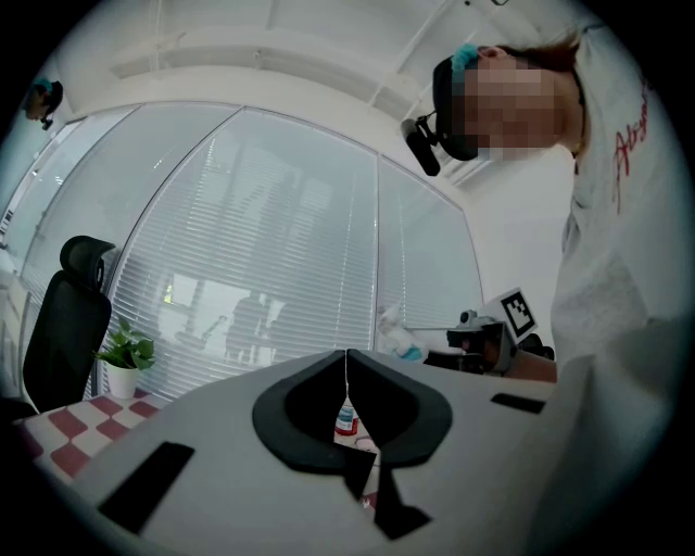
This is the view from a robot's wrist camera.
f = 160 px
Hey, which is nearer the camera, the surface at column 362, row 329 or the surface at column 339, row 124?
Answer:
surface at column 362, row 329
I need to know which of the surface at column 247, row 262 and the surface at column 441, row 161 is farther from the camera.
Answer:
surface at column 441, row 161
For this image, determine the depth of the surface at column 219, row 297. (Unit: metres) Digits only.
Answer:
0.492
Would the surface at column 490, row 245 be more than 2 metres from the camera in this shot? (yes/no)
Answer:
no
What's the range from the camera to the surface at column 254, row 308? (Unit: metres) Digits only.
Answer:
0.532
